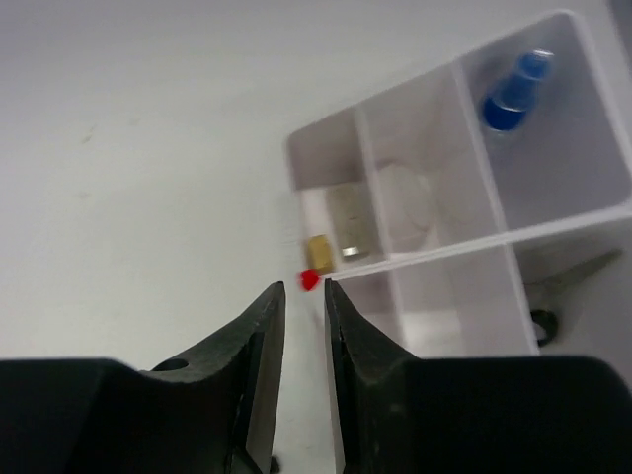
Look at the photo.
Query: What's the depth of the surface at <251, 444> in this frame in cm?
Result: 7.5
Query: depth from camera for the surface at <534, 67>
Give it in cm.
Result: 16.6
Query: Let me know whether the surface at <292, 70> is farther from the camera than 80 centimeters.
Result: Nope
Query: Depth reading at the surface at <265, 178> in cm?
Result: 31.3
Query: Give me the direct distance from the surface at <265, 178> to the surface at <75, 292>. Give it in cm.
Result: 17.7
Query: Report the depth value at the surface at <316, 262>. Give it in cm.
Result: 25.7
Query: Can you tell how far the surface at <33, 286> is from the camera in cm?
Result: 31.4
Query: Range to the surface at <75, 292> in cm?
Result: 30.9
